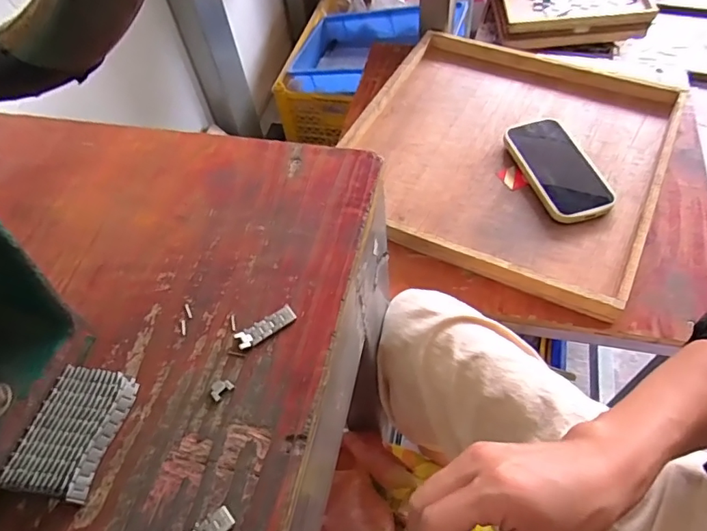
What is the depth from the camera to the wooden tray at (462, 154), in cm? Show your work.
Edge pixels: (344, 133), (650, 226)
Real size across the line of sight: about 43.4 cm
Apparent size = sqrt((650 - 344)^2 + (226 - 133)^2) = 320 px
Focal length: about 490 px
Depth = focal length * real size / apparent size = 490 * 43.4 / 320 = 66.5 cm
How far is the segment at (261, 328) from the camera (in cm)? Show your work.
Edge pixels: (237, 344), (294, 311)
Real size across the line of sight: about 4.0 cm
Apparent size = sqrt((294 - 237)^2 + (344 - 311)^2) = 66 px
Depth = focal length * real size / apparent size = 490 * 4.0 / 66 = 29.7 cm
